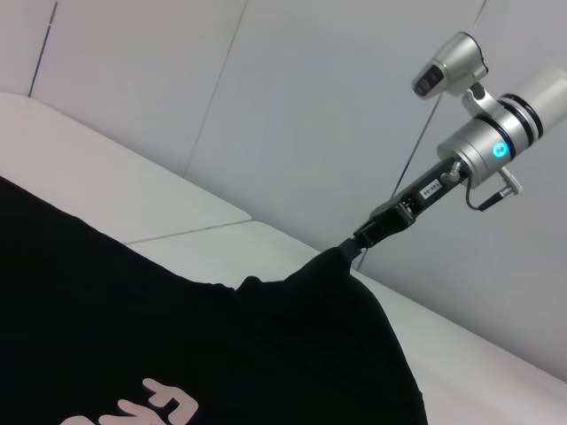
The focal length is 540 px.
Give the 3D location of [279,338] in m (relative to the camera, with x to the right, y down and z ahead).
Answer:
(0.002, 0.120, 0.527)

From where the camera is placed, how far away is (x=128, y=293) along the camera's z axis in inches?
19.92

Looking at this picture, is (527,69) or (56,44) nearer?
(527,69)

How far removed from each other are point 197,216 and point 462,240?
40.5 centimetres

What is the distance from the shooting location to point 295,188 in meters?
0.919

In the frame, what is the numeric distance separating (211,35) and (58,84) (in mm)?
338

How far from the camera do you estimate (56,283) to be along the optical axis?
473 mm

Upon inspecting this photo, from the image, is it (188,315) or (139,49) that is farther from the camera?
(139,49)

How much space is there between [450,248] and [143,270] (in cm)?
48.7

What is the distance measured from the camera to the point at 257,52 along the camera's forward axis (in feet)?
3.011

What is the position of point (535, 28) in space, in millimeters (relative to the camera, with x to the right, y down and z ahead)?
(364, -264, 768)

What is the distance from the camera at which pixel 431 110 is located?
2.717 ft

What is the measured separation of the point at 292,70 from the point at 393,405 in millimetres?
585

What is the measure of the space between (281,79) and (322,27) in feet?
0.344

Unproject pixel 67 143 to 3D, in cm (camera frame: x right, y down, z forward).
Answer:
(-34.3, -11.8, 89.1)

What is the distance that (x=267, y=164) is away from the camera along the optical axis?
3.061ft

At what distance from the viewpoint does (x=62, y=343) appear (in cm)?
40.0

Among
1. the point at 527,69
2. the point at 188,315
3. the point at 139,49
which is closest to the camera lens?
the point at 188,315

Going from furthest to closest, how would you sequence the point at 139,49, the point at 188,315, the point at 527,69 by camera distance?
the point at 139,49
the point at 527,69
the point at 188,315

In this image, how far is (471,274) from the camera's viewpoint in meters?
0.824

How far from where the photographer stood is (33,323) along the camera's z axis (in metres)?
0.409

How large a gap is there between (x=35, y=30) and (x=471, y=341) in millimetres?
931
